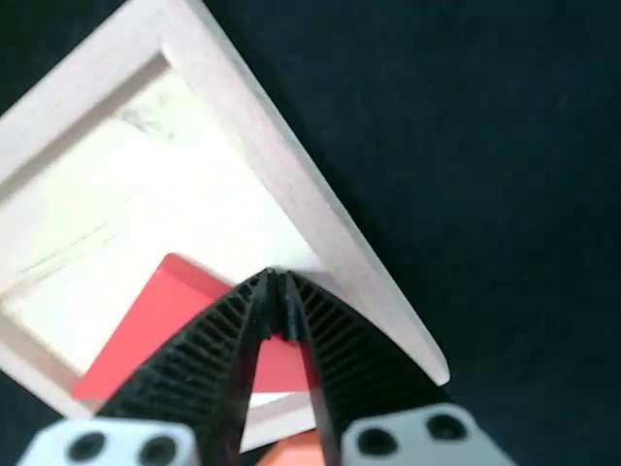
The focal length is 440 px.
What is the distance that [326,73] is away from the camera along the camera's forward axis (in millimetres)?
93

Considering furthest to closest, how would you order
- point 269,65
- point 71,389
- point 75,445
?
point 71,389 > point 269,65 > point 75,445

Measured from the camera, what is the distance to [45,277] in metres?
0.129

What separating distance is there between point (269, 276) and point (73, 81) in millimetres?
65

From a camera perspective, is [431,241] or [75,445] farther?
[431,241]

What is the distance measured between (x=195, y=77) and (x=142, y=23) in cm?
1.4

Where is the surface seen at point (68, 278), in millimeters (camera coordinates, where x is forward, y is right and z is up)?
(129, -69, -15)

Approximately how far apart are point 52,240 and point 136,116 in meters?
0.047

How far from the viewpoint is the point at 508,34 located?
3.41 inches

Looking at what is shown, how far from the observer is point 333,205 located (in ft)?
0.350

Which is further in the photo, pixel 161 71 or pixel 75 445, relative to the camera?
pixel 161 71

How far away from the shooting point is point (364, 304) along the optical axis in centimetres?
12.1

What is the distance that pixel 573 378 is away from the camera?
0.443 feet

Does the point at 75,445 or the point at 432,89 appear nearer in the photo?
the point at 75,445

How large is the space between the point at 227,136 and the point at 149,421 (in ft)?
0.195

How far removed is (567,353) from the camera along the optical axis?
13.0 cm

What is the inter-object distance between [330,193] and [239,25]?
0.137 feet

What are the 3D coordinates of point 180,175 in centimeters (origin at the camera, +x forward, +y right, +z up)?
(10.9, -3.1, 1.3)

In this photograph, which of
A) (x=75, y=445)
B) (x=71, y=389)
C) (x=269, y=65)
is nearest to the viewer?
(x=75, y=445)

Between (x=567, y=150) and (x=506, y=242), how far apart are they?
26mm

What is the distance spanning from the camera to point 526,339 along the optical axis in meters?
0.128

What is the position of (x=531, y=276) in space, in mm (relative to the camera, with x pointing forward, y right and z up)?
(117, 60, -13)

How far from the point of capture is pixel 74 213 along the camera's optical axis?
11.7cm
